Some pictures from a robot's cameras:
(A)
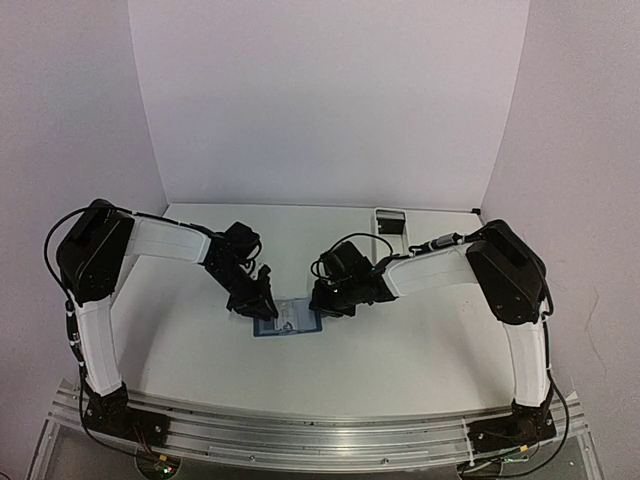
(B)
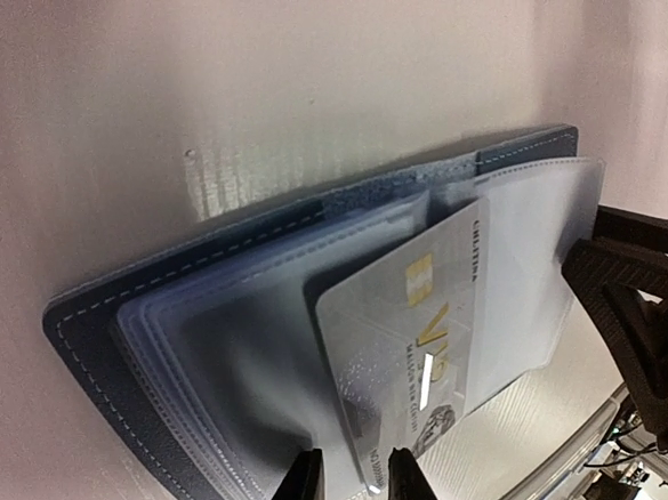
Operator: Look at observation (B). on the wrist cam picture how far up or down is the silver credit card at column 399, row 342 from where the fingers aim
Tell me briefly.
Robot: Nudge it 3.0 centimeters up.
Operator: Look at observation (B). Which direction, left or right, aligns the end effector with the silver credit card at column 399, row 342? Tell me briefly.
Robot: My answer: right.
